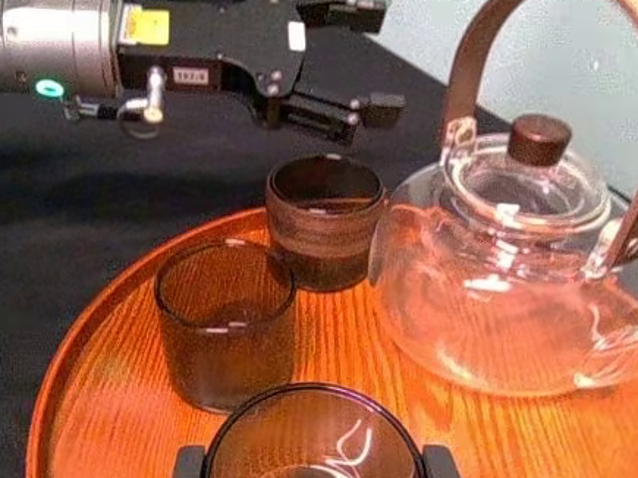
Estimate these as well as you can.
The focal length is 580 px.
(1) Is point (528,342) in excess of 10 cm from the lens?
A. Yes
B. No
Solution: A. Yes
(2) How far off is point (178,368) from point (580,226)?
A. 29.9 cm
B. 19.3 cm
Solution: B. 19.3 cm
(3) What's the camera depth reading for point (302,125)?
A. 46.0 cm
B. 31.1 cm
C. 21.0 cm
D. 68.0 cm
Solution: B. 31.1 cm
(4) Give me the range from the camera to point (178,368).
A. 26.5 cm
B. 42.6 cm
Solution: A. 26.5 cm
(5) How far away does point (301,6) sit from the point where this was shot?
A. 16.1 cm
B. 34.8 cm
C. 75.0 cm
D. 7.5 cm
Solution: B. 34.8 cm
